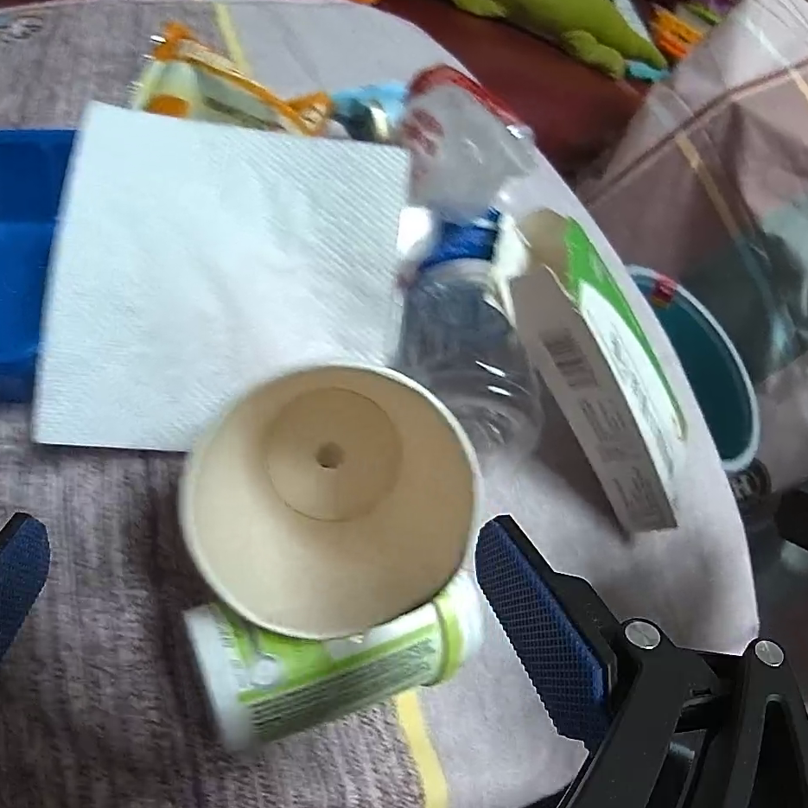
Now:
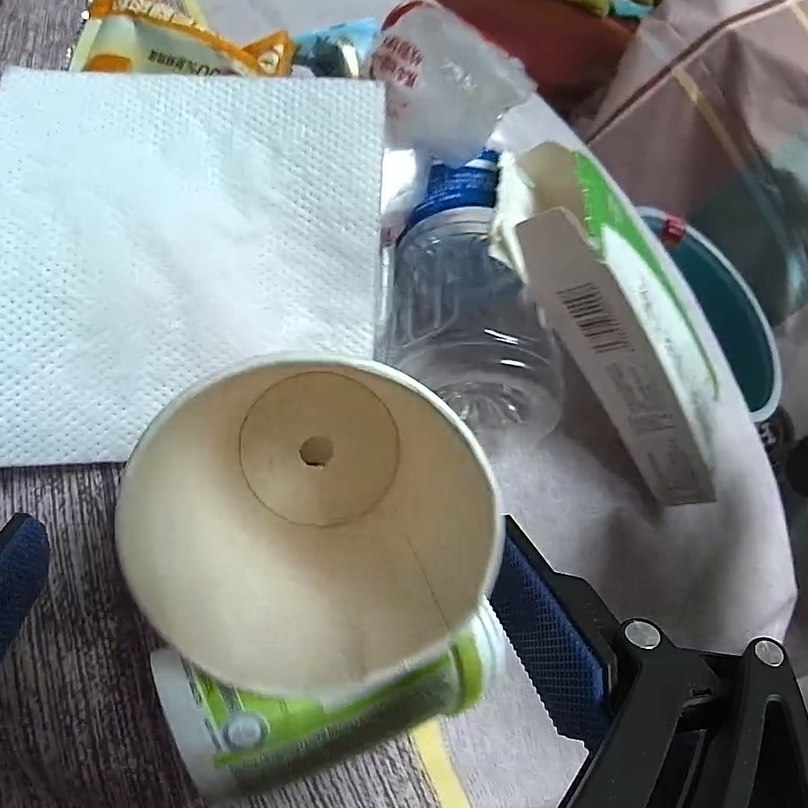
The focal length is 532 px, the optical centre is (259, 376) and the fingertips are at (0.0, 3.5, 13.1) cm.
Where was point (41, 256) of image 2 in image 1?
[117, 271]
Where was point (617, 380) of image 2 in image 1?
[587, 413]
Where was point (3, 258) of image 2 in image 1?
[85, 269]
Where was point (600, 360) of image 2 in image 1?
[573, 395]
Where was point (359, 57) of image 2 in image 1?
[388, 122]
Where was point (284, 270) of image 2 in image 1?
[314, 302]
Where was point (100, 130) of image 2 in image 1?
[171, 169]
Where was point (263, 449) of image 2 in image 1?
[285, 451]
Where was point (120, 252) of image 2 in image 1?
[182, 274]
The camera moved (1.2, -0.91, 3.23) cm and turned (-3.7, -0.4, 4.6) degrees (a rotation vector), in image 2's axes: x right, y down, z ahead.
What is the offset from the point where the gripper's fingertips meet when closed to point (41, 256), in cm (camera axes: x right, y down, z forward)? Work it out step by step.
In image 1: (117, 271)
Lens distortion: too large to triangulate
Depth by eye ≈ 14.5 cm
Right of the camera ≈ -6.4 cm
Down from the camera ≈ -3.5 cm
Offset = (right, down, depth) - fingertips = (-6.4, -3.5, 14.5) - (0.0, 3.5, 13.1) = (-6.4, -7.0, 1.4) cm
Would the fingertips close on that exact spot? no
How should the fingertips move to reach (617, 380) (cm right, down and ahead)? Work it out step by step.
In image 1: (587, 413)
Lens distortion: large, but it mostly cancels out here
With the camera's turn undone = (587, 413) rotated by (3.7, 0.4, -4.6) degrees = (592, 352)
Parallax in y = 352 - 380 = -28 px
Pixels from centre = 352 - 376 = -24 px
Depth = (focal length · move down - pixels from centre · move ahead) / parallax = (532 · (-0.91) - (-24) · 3.23) / (-28) = (-484.12 - (-77.52)) / (-28) = -406.6 / (-28) = 14.5 cm
Right of the camera ≈ 11.7 cm
Down from the camera ≈ 0.1 cm
Offset = (right, down, depth) - fingertips = (11.7, 0.1, 14.5) - (0.0, 3.5, 13.1) = (11.7, -3.4, 1.4) cm
Would the fingertips close on that exact spot? no
